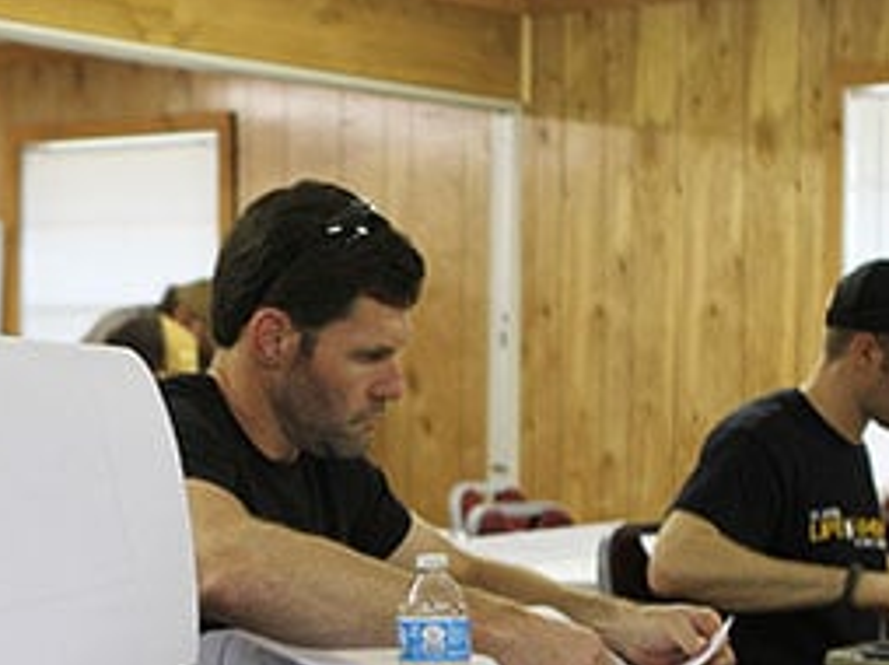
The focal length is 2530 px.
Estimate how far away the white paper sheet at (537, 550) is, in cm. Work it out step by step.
Opposite edges: (452, 536), (622, 525)
Physical size ~ 39.1 cm
Size in pixels = sqrt((622 - 452)**2 + (536 - 525)**2) = 170 px
Depth = focal length * physical size / size in pixels = 2530 * 39.1 / 170 = 581.9 cm
